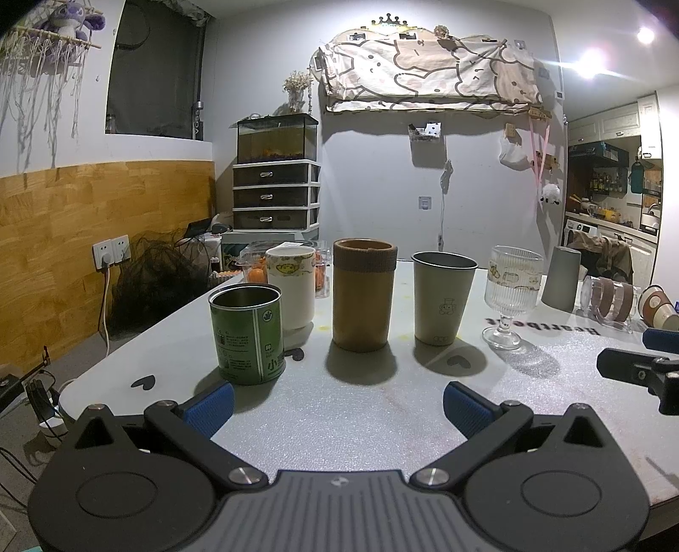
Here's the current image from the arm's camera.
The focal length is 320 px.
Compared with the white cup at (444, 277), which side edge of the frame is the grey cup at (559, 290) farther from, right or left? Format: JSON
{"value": "left"}
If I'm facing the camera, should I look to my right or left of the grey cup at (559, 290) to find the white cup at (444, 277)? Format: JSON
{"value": "right"}
